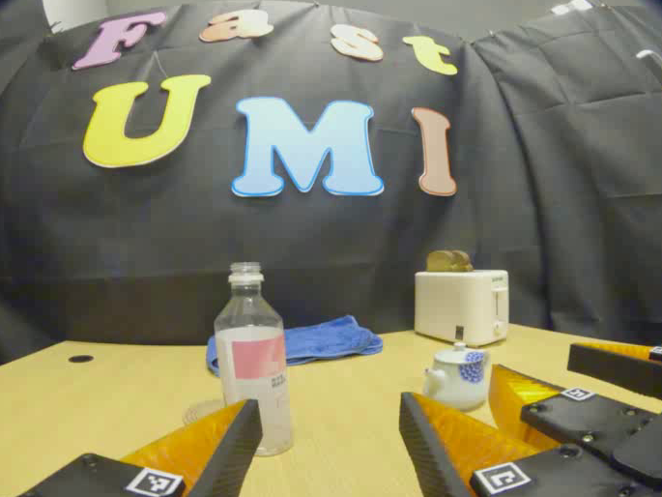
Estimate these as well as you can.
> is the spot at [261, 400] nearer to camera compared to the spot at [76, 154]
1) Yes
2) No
1
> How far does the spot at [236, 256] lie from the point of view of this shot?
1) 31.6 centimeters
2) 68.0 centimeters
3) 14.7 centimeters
2
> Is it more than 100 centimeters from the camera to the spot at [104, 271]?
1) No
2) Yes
1
